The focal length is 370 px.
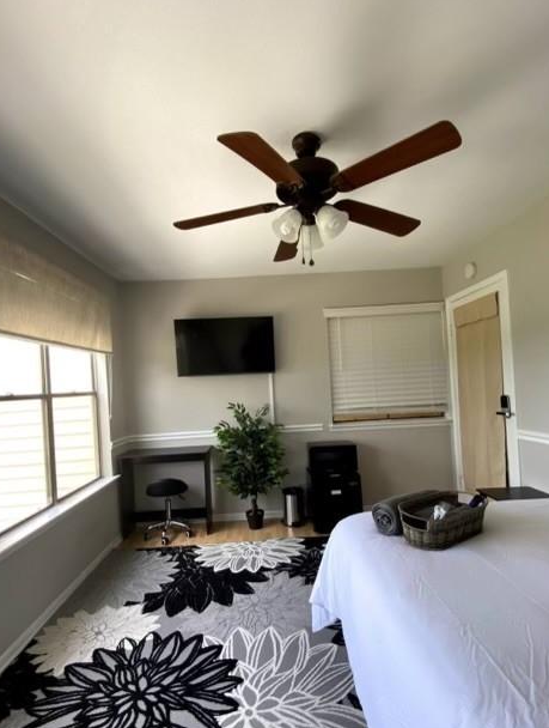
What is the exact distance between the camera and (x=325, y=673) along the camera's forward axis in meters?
1.63

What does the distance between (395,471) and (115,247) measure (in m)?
3.33

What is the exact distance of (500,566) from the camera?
3.93ft

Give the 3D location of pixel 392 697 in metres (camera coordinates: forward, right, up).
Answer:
(0.93, 0.31, -0.88)

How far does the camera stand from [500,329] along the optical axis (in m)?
2.99

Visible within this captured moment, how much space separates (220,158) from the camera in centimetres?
193

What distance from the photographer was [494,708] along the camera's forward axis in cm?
70

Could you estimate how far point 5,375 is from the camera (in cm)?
215

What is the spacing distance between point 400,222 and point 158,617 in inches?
102

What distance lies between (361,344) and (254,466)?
1672mm

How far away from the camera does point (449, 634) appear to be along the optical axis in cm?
89

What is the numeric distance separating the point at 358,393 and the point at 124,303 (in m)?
2.57

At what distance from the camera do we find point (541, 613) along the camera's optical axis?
3.14 ft

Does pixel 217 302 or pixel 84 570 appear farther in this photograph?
pixel 217 302

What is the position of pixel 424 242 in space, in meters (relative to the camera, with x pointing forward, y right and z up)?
(3.25, 1.27, 1.02)

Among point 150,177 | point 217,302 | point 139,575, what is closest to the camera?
point 150,177

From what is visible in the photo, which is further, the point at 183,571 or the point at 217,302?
the point at 217,302

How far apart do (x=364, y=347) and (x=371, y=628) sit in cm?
304

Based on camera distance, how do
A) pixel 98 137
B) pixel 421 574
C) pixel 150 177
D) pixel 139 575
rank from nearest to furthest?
pixel 421 574
pixel 98 137
pixel 150 177
pixel 139 575

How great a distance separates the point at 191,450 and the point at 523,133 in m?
3.21

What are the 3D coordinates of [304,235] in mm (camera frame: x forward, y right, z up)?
(2004, 155, 666)

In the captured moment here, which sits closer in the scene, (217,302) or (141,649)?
(141,649)

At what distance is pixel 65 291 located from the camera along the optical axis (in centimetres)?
257
